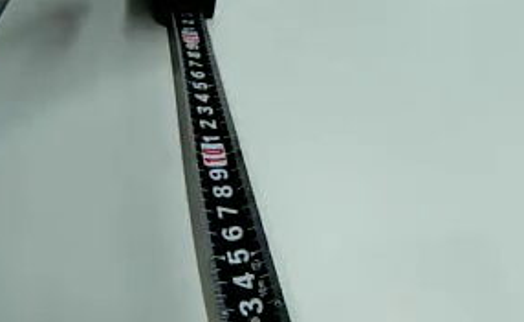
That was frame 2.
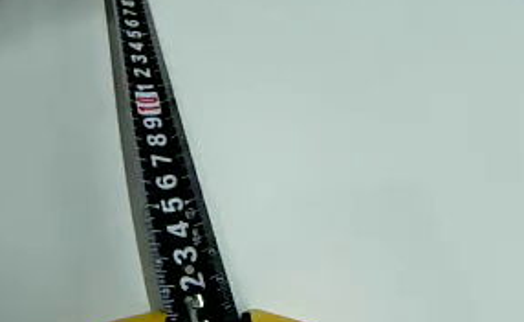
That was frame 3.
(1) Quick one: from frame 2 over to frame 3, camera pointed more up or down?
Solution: down
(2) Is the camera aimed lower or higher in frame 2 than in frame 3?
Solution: higher
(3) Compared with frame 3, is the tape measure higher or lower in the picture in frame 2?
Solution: lower
